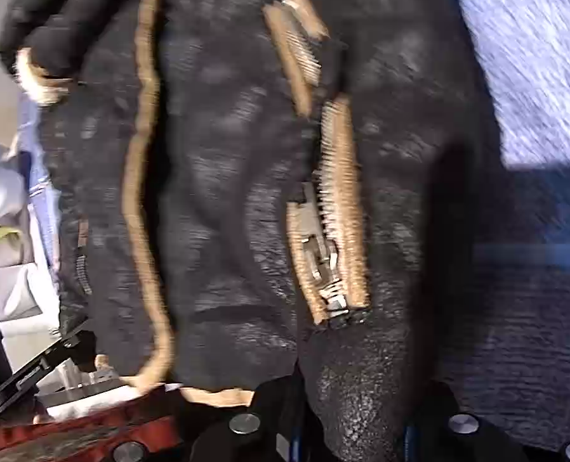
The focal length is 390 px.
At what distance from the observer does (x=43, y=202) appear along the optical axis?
2.160ft

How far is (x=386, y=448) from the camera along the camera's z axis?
3.11 inches

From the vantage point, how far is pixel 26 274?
71.7 centimetres

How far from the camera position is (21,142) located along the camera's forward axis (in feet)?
2.473

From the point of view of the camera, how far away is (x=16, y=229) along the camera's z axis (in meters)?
0.721

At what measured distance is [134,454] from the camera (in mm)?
68

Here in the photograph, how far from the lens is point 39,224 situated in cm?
70.5
